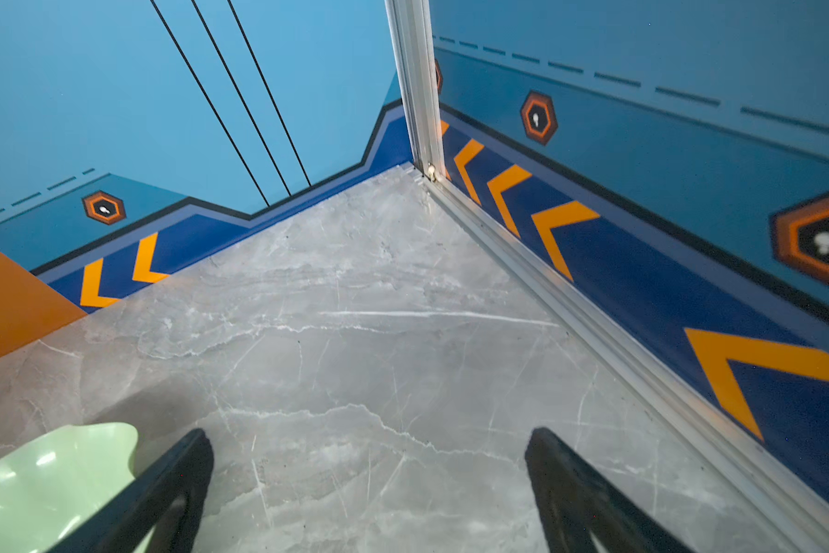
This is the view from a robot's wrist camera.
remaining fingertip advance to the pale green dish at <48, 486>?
about 4 inches
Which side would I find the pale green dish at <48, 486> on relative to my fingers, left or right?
left
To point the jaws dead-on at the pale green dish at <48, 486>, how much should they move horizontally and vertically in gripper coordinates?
left 10 inches, down 7 inches
